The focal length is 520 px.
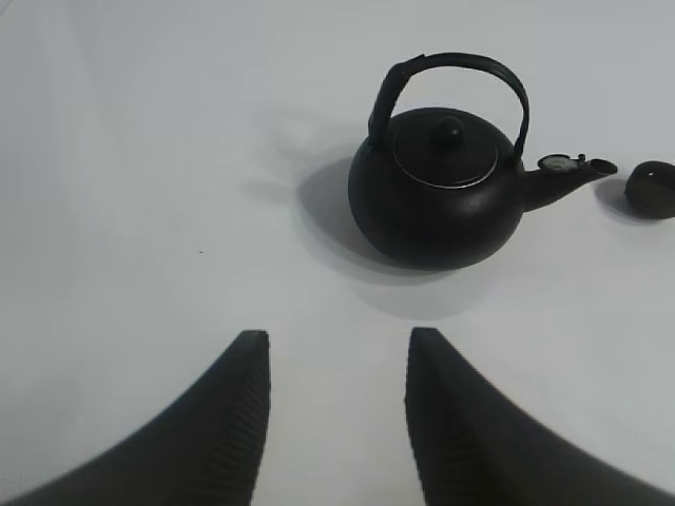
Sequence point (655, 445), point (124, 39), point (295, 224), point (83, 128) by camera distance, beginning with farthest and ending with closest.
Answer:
point (124, 39), point (83, 128), point (295, 224), point (655, 445)

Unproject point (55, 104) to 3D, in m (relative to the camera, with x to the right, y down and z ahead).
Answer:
(-0.273, -0.122, 0.512)

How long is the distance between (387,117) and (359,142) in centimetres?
11.7

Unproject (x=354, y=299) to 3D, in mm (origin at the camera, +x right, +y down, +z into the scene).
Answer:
(15, 52, 389)

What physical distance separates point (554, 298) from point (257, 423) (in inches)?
13.22

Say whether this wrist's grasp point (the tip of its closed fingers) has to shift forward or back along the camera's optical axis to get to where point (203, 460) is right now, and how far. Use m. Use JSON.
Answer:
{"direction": "back", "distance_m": 0.053}

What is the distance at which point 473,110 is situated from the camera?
1.654 feet

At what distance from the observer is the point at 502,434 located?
0.076 m

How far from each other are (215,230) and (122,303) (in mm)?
89

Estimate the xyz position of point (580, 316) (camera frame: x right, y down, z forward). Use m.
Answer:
(0.177, 0.063, 0.380)

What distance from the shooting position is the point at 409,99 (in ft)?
1.681

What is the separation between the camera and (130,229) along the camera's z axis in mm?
426

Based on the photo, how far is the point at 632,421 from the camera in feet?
1.109

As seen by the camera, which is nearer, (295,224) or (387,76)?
(387,76)

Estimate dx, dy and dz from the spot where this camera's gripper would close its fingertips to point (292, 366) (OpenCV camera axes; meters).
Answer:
(-0.029, 0.062, 0.239)

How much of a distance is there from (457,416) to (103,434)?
12.52 inches

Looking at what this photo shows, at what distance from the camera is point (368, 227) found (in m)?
0.384

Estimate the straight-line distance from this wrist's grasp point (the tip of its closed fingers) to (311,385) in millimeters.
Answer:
243

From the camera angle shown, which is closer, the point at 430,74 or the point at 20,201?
the point at 20,201

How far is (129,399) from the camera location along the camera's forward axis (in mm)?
347

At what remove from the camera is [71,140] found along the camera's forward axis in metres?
0.484

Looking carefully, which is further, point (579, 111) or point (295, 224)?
point (579, 111)

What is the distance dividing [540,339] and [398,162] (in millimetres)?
161

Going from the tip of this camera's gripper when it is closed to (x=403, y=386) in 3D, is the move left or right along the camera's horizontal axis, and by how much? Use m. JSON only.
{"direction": "right", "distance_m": 0.046}

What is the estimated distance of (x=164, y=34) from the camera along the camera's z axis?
0.575 meters

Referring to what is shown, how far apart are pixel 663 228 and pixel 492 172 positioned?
174 mm

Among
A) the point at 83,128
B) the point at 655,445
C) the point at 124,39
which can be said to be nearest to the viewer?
the point at 655,445
